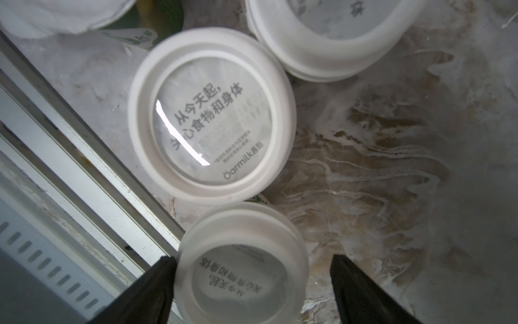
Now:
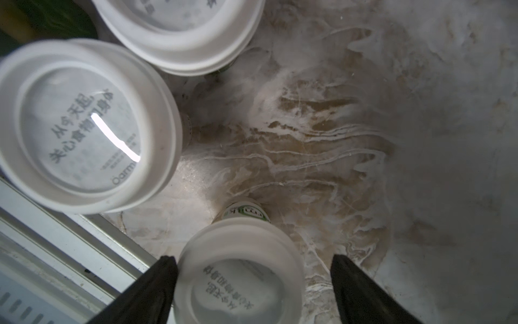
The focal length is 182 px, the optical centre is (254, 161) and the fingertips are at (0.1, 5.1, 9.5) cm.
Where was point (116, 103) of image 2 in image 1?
[244, 98]
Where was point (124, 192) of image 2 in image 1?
[246, 192]
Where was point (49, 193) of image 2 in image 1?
[171, 180]
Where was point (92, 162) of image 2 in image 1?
[207, 154]
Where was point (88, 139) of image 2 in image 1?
[206, 130]
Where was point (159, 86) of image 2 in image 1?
[289, 88]
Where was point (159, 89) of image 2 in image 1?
[289, 90]
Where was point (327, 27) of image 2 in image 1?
[412, 45]
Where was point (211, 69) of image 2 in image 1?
[330, 80]
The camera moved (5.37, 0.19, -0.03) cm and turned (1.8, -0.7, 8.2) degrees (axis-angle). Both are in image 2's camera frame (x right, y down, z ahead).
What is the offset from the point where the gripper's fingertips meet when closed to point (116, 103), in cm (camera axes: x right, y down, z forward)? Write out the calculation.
In image 1: (244, 98)
Lens distortion: small
With the camera's turn undone = (244, 98) rotated by (-1.8, 0.7, -8.2) degrees = (238, 106)
Parallax in x = 238 - 116 = 122 px
Pixels from centre = 238 - 254 = -16 px
Depth = (focal length * move right - pixels from centre * move ahead) / parallax = (182 * 5.37 - (-16) * (-0.03)) / 122 = (977.34 - 0.48) / 122 = 976.86 / 122 = 8.0 cm
Right of the camera: about -6.1 cm
Down from the camera: about -2.4 cm
From the fingertips = (right, down, depth) - fingertips = (-6.1, -2.4, 8.0) - (0.1, 5.1, 9.5) = (-6.2, -7.5, -1.5) cm
Is that point where the fingertips would close? no
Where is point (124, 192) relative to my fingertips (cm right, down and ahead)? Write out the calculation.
In image 1: (246, 192)
Lens distortion: small
With the camera's turn undone = (246, 192) rotated by (-1.8, 0.7, -8.2) degrees = (253, 199)
Parallax in x = 253 - 124 = 129 px
Pixels from centre = 253 - 254 = -1 px
Depth = (focal length * move right - pixels from centre * move ahead) / parallax = (182 * 5.37 - (-1) * (-0.03)) / 129 = (977.34 - 0.03) / 129 = 977.31 / 129 = 7.6 cm
Right of the camera = (x - centre x) * depth / focal length = (124 - 254) * 7.6 / 182 = -5.4 cm
Down from the camera = (y - centre y) * depth / focal length = (192 - 161) * 7.6 / 182 = 1.3 cm
From the fingertips = (right, down, depth) - fingertips = (-5.4, 1.3, 7.6) - (0.1, 5.1, 9.5) = (-5.5, -3.8, -1.9) cm
Is that point where the fingertips would close? no
